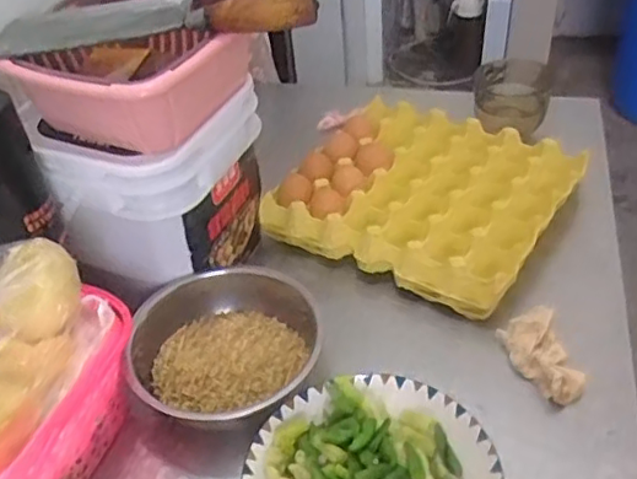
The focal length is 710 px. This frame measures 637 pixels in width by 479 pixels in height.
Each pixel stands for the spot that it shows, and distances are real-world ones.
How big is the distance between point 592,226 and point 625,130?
1693 millimetres

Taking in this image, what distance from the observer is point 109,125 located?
0.626 m

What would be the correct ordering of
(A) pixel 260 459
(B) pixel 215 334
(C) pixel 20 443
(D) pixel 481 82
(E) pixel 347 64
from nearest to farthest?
(C) pixel 20 443
(A) pixel 260 459
(B) pixel 215 334
(D) pixel 481 82
(E) pixel 347 64

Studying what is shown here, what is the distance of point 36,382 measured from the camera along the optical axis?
0.557m

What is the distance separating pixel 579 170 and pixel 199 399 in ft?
1.694

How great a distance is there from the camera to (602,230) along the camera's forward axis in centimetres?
80.1

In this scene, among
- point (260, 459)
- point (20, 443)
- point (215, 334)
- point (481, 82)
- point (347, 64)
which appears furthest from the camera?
point (347, 64)

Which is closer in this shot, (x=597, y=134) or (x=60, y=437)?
(x=60, y=437)

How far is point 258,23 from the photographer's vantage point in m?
0.617

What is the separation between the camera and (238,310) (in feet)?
2.437

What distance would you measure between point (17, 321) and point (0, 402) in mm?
76

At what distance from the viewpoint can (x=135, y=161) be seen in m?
0.638

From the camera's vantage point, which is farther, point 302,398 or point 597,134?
point 597,134

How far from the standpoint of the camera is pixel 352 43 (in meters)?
2.353

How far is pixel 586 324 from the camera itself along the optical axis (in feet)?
2.292

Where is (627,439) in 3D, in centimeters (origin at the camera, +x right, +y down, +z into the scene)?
(26.7, 17.2, 61.2)

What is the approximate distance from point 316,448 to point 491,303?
0.237 m

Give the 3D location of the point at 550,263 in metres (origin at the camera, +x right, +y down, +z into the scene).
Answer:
(0.255, 0.026, 0.782)

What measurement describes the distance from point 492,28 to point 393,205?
2071 millimetres

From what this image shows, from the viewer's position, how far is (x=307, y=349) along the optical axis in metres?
0.682

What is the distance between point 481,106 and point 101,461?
65.2 cm

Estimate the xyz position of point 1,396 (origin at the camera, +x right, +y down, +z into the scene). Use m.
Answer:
(-0.237, 0.117, 0.528)
